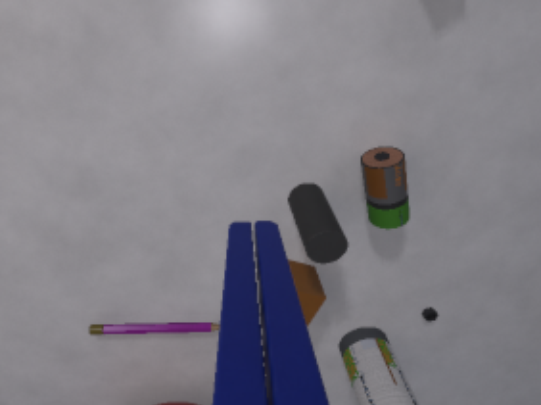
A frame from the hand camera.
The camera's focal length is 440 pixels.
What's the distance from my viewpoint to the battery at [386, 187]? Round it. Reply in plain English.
Approximately 37 centimetres.
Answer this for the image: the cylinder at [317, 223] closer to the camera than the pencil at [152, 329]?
Yes
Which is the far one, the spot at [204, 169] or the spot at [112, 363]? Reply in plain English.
Farther: the spot at [112, 363]
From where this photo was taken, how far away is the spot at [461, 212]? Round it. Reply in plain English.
That's 44 centimetres.
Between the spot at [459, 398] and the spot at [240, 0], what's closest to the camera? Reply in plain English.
The spot at [240, 0] is the nearer one.
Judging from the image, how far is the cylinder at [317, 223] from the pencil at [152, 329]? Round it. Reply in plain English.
Estimated: 22 centimetres.
